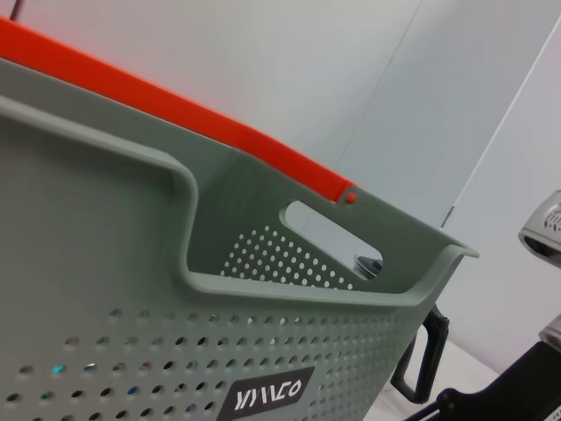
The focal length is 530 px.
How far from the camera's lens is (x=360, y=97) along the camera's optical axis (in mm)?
624

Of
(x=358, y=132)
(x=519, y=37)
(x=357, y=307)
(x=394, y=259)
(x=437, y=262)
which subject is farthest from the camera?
(x=519, y=37)

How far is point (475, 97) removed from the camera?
2.655 feet

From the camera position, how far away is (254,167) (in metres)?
0.497

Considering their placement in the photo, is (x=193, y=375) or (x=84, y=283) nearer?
(x=84, y=283)

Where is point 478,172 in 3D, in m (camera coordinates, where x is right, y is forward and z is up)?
(0.353, 0.933, 0.073)

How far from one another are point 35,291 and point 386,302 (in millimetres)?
177

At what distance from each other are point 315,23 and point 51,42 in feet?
0.860

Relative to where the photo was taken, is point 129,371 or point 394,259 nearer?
point 129,371

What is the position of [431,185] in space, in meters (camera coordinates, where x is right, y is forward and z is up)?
(0.249, 0.851, 0.046)

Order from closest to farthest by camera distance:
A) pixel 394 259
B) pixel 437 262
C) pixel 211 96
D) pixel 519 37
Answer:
pixel 437 262 < pixel 394 259 < pixel 211 96 < pixel 519 37

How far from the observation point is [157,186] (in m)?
0.150

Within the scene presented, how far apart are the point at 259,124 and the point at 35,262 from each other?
0.412 m

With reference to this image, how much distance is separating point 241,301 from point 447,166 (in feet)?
2.382

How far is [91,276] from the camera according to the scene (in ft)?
0.505

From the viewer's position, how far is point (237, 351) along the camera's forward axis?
21.4 centimetres

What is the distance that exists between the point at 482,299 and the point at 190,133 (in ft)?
2.120

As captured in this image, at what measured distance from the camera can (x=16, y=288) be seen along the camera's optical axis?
14.2 cm

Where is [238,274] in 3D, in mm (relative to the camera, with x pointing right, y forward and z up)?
(-33, 495, -56)

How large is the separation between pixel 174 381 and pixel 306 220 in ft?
1.586

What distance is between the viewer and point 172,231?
6.25 inches

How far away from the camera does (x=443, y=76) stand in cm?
71.9

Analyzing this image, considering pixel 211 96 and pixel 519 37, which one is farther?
pixel 519 37
